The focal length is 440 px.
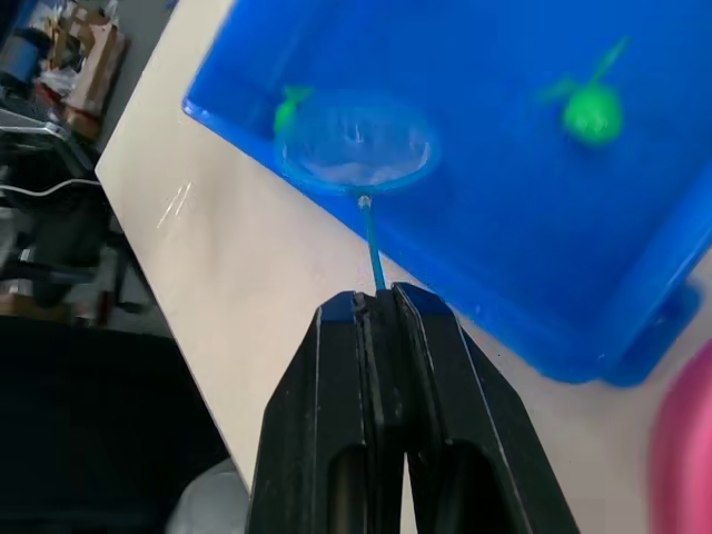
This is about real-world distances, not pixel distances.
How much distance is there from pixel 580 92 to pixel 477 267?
0.293 feet

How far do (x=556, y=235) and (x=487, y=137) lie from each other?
0.06 metres

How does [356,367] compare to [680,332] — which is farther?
[680,332]

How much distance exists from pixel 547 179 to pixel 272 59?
0.20m

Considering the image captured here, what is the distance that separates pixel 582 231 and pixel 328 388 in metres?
0.16

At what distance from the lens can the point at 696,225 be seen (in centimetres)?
12.4

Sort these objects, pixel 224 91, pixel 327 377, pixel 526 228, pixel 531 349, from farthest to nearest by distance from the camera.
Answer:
pixel 224 91 → pixel 526 228 → pixel 531 349 → pixel 327 377

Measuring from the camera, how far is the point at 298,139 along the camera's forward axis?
20.6 centimetres

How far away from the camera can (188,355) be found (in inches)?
14.48

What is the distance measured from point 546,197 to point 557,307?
2.00 inches

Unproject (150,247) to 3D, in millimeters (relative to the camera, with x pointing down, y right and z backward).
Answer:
(-16, -215, -466)

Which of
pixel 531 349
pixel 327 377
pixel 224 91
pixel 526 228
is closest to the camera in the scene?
pixel 327 377

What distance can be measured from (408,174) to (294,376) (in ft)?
0.46

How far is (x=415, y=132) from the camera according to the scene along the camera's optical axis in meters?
0.20

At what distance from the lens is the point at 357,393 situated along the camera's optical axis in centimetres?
6.0

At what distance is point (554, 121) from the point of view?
7.85 inches

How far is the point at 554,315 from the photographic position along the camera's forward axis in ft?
0.59

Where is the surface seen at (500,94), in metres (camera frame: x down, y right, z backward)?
(-0.084, 0.073, -0.218)

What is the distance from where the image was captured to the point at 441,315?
74 millimetres

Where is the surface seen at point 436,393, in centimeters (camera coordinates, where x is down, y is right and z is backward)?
(1.8, 1.2, -6.1)

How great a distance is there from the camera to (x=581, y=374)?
12.9 cm

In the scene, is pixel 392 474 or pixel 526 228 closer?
pixel 392 474
